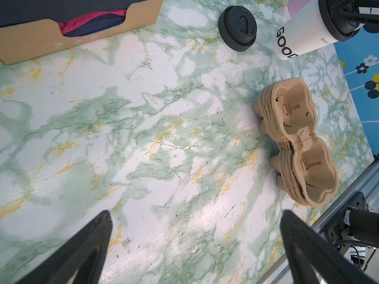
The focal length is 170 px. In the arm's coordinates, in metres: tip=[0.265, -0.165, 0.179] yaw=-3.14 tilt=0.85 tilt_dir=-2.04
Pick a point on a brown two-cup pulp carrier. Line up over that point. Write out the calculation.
Brown two-cup pulp carrier: pixel (298, 142)
Where the gripper would land: (137, 190)
Error right in the picture ≈ 0.258 m
Error up in the picture ≈ 0.070 m
Picture right, in the arm's axes = (cos(yaw), sin(yaw)) = (cos(-3.14), sin(-3.14)) = (-1.000, -0.002)
Picture up, in the arm's axes = (-sin(yaw), cos(yaw)) = (0.002, -1.000)
Move = error right × picture right + error up × picture up = 0.258 × (-1.000, -0.002) + 0.070 × (0.002, -1.000) = (-0.258, -0.071) m
Target = tip + move = (0.265, -0.165) + (-0.258, -0.071) = (0.007, -0.236) m
Length of the move = √((-0.258)² + (-0.071)²) = 0.268 m
Lined up to begin with (within 0.02 m)? 0.268 ≥ 0.02, so no
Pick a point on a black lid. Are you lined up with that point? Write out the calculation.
Black lid: pixel (333, 17)
Where the gripper would land: (137, 190)
Error right in the picture ≈ 0.239 m
Error up in the picture ≈ 0.235 m
Picture right, in the arm's axes = (cos(yaw), sin(yaw)) = (cos(-3.14), sin(-3.14)) = (-1.000, -0.002)
Picture up, in the arm's axes = (-sin(yaw), cos(yaw)) = (0.002, -1.000)
Move = error right × picture right + error up × picture up = 0.239 × (-1.000, -0.002) + 0.235 × (0.002, -1.000) = (-0.239, -0.235) m
Target = tip + move = (0.265, -0.165) + (-0.239, -0.235) = (0.026, -0.400) m
Length of the move = √((-0.239)² + (-0.235)²) = 0.335 m
Lined up (within 0.02 m)? 0.335 ≥ 0.02, so no
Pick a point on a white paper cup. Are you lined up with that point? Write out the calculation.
White paper cup: pixel (298, 35)
Where the gripper would land: (137, 190)
Error right in the picture ≈ 0.244 m
Error up in the picture ≈ 0.247 m
Picture right, in the arm's axes = (cos(yaw), sin(yaw)) = (cos(-3.14), sin(-3.14)) = (-1.000, -0.002)
Picture up, in the arm's axes = (-sin(yaw), cos(yaw)) = (0.002, -1.000)
Move = error right × picture right + error up × picture up = 0.244 × (-1.000, -0.002) + 0.247 × (0.002, -1.000) = (-0.244, -0.247) m
Target = tip + move = (0.265, -0.165) + (-0.244, -0.247) = (0.021, -0.412) m
Length of the move = √((-0.244)² + (-0.247)²) = 0.347 m
Lined up (within 0.02 m)? 0.347 ≥ 0.02, so no
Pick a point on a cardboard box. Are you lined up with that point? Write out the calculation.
Cardboard box: pixel (25, 40)
Where the gripper would land: (137, 190)
Error right in the picture ≈ -0.134 m
Error up in the picture ≈ 0.148 m
Picture right, in the arm's axes = (cos(yaw), sin(yaw)) = (cos(-3.14), sin(-3.14)) = (-1.000, -0.002)
Picture up, in the arm's axes = (-sin(yaw), cos(yaw)) = (0.002, -1.000)
Move = error right × picture right + error up × picture up = -0.134 × (-1.000, -0.002) + 0.148 × (0.002, -1.000) = (0.134, -0.148) m
Target = tip + move = (0.265, -0.165) + (0.134, -0.148) = (0.399, -0.313) m
Length of the move = √(0.134² + (-0.148)²) = 0.200 m
Lined up (within 0.02 m)? 0.200 ≥ 0.02, so no
